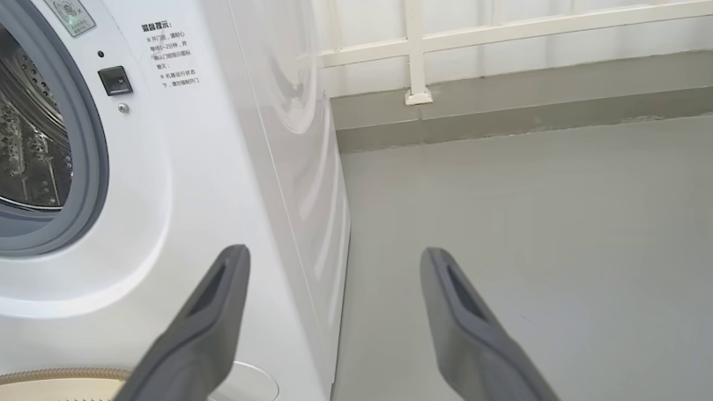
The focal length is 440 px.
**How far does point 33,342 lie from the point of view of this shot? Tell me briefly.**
Somewhere near 48.6 centimetres.

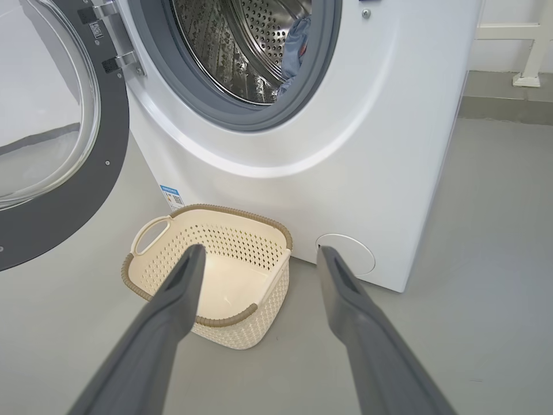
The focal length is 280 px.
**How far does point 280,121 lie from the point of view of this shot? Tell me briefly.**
Somewhere near 40.4 centimetres.

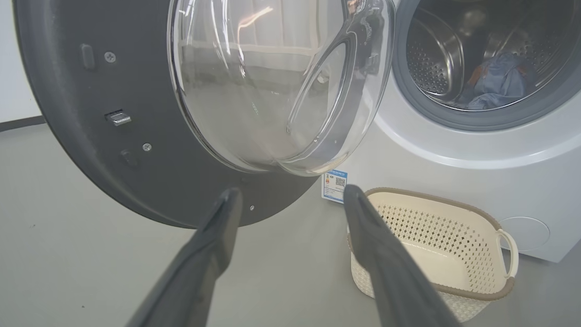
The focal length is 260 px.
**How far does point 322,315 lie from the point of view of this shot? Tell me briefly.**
Somewhere near 50.4 centimetres.

